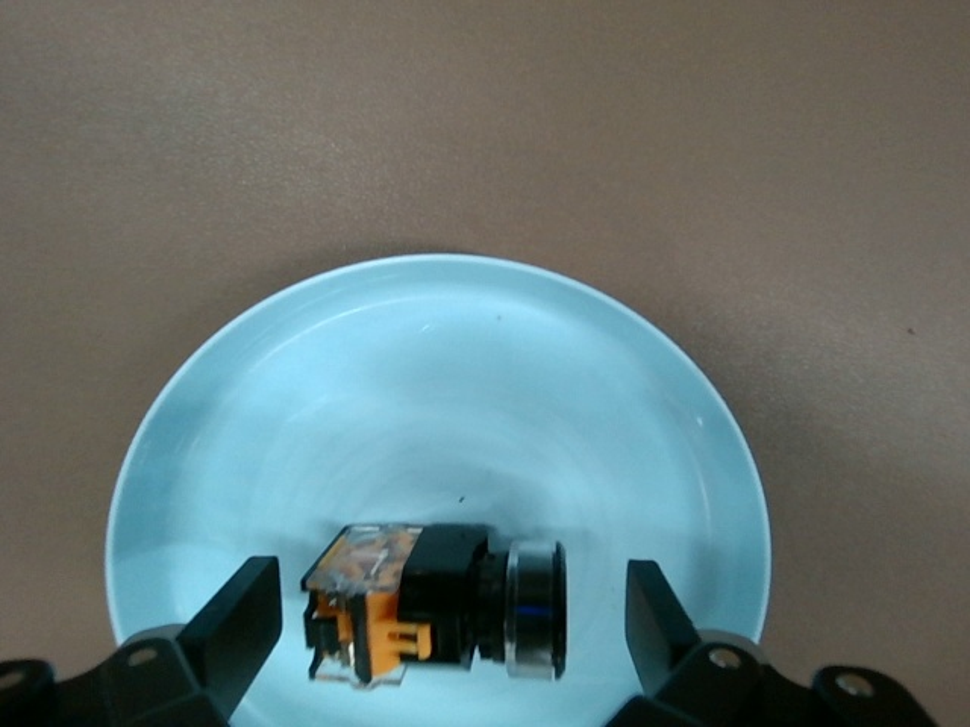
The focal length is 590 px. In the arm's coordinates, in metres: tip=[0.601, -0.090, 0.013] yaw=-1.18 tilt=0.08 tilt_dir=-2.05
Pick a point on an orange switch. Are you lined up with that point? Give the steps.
Orange switch: pixel (434, 602)
Going straight down, the gripper lands at: (453, 591)
Offset right in the picture ~ -0.004 m
Offset up in the picture ~ 0.006 m
Picture right, in the arm's axes = (cos(yaw), sin(yaw)) = (cos(-1.18), sin(-1.18)) = (0.381, -0.925)
Picture up, in the arm's axes = (-sin(yaw), cos(yaw)) = (0.925, 0.381)
Move = offset right * picture right + offset up * picture up = -0.004 * (0.381, -0.925) + 0.006 * (0.925, 0.381) = (0.004, 0.006) m
New position = tip + move = (0.601, -0.090) + (0.004, 0.006) = (0.605, -0.084) m
Length of the move = sqrt(0.004**2 + 0.006**2) = 0.007 m
Lined up (within 0.02 m)? 0.007 < 0.02, so yes
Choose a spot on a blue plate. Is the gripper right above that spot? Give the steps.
Blue plate: pixel (440, 379)
Going straight down, the gripper lands at: (453, 591)
Offset right in the picture ~ -0.002 m
Offset up in the picture ~ 0.058 m
Picture right, in the arm's axes = (cos(yaw), sin(yaw)) = (cos(-1.18), sin(-1.18)) = (0.381, -0.925)
Picture up, in the arm's axes = (-sin(yaw), cos(yaw)) = (0.925, 0.381)
Move = offset right * picture right + offset up * picture up = -0.002 * (0.381, -0.925) + 0.058 * (0.925, 0.381) = (0.053, 0.024) m
New position = tip + move = (0.601, -0.090) + (0.053, 0.024) = (0.654, -0.066) m
Length of the move = sqrt(0.053**2 + 0.024**2) = 0.058 m
Lined up (within 0.02 m)? 0.058 >= 0.02, so no
